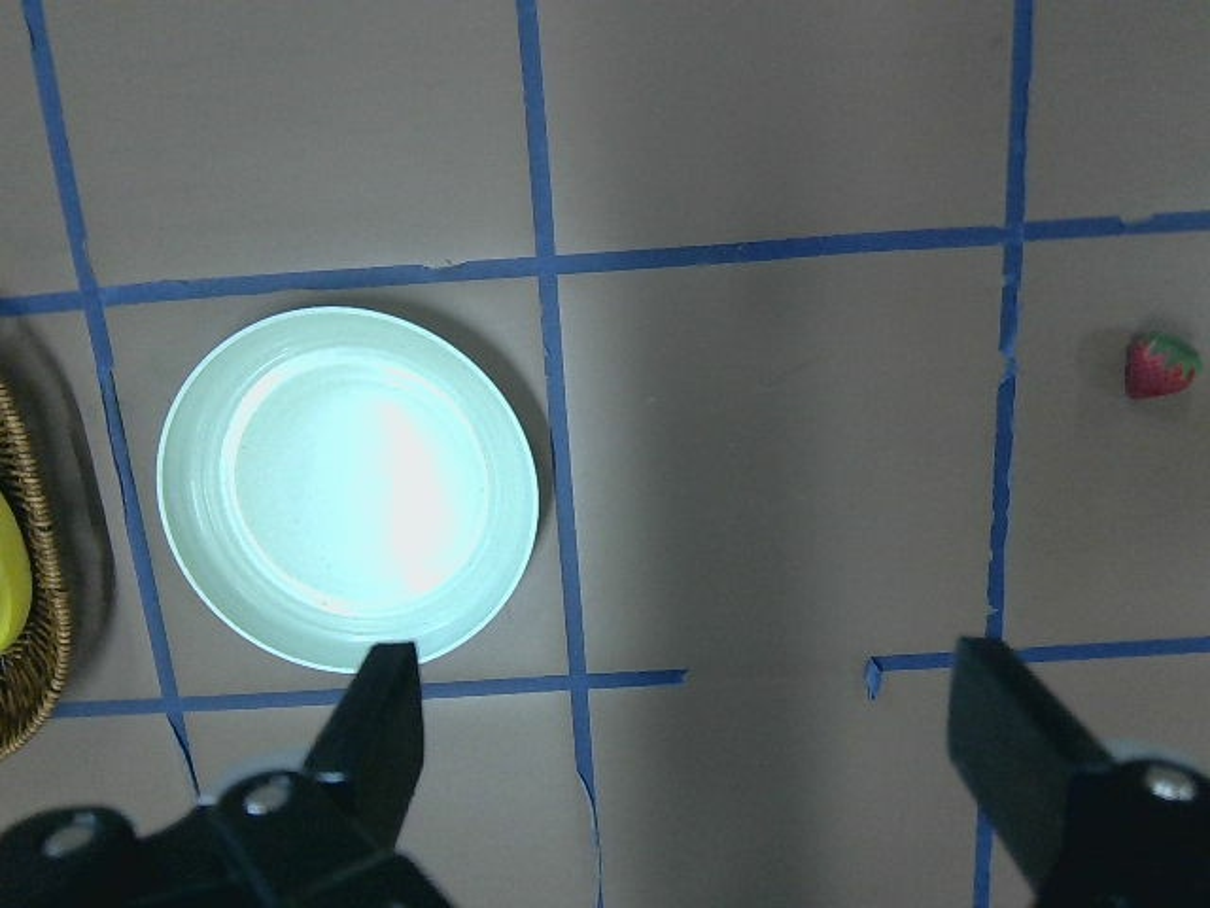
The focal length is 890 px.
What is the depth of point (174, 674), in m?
0.509
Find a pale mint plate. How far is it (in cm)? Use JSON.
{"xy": [346, 483], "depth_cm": 47.4}
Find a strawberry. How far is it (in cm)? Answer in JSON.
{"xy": [1161, 364], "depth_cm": 44.0}
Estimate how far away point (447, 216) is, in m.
0.444
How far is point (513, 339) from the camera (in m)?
0.459
